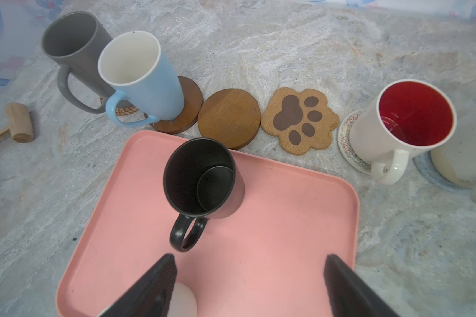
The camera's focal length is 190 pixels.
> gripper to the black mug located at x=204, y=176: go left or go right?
left
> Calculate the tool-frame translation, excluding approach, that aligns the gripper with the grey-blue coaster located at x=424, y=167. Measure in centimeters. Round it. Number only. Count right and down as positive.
[+26, +5]
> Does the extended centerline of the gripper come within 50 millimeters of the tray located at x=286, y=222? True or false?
false
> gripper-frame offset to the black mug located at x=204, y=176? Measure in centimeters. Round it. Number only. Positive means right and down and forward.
[-7, +7, +19]
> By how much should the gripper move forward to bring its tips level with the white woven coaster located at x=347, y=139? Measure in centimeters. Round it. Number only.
21
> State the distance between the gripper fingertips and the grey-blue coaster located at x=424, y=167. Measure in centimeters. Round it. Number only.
31
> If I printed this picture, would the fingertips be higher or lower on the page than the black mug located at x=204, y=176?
lower
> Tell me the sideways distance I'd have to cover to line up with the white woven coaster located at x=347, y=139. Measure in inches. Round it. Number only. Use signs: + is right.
+6
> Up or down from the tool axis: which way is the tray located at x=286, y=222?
down
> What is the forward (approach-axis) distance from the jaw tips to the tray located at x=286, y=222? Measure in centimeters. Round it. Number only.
14
